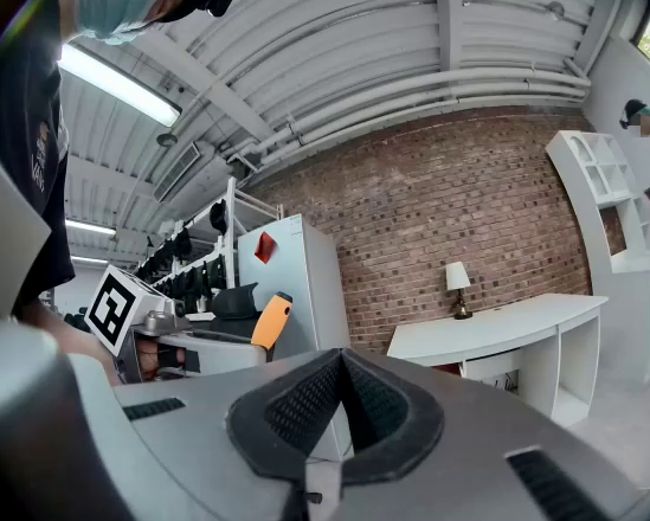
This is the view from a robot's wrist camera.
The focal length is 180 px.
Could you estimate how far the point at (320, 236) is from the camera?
That's 1238 millimeters.

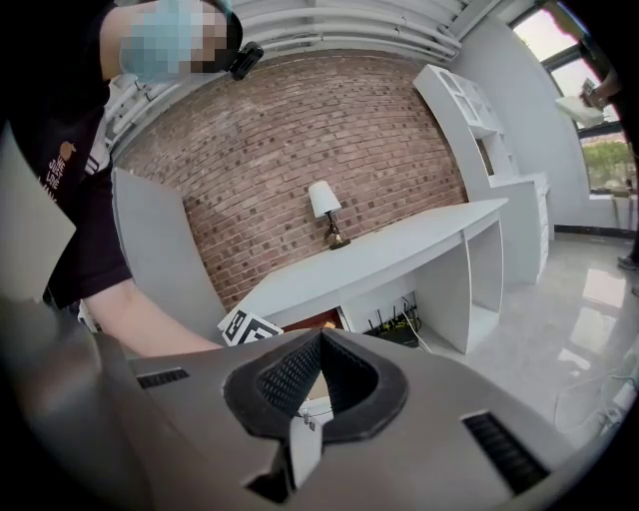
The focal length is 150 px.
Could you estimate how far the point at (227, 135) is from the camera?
That's 814 millimeters.

